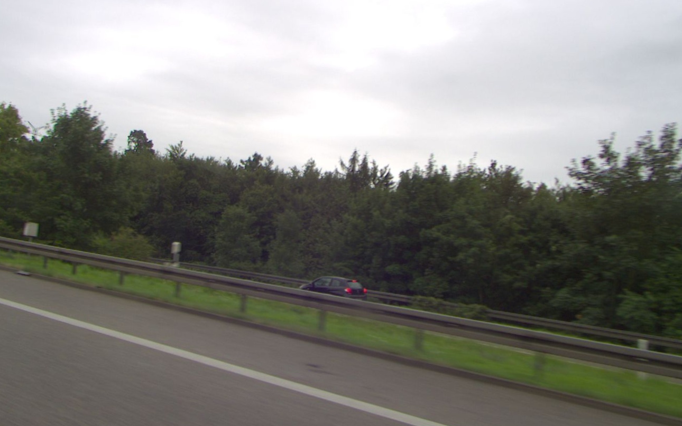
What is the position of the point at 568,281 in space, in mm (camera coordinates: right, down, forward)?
(12321, 3652, 29267)

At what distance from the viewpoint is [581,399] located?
7277 millimetres

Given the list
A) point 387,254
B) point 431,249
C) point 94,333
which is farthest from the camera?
point 387,254

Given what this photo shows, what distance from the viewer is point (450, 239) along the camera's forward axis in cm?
3220

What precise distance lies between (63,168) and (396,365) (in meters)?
21.9

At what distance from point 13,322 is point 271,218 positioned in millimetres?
50788

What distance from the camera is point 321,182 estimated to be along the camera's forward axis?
61.3 metres

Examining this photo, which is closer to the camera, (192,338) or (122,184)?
(192,338)

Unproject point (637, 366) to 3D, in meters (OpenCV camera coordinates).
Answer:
(4.15, 2.08, 7.51)

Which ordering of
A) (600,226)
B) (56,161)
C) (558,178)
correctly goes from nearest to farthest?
(56,161)
(600,226)
(558,178)

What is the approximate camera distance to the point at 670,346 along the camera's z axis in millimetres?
19246

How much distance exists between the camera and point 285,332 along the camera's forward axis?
955 centimetres

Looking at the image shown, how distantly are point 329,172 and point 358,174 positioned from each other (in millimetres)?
5951

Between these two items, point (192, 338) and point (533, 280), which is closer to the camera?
point (192, 338)

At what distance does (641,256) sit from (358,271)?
18524mm

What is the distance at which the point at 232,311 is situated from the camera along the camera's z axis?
34.6ft

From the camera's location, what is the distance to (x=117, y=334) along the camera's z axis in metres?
7.28

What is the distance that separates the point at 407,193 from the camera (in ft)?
116

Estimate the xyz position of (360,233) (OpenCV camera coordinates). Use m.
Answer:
(1.34, 1.43, 38.40)

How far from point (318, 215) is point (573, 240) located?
27.1 meters

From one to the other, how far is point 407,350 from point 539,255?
23709mm

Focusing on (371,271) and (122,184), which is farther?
(371,271)

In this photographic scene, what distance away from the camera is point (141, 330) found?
7885 millimetres
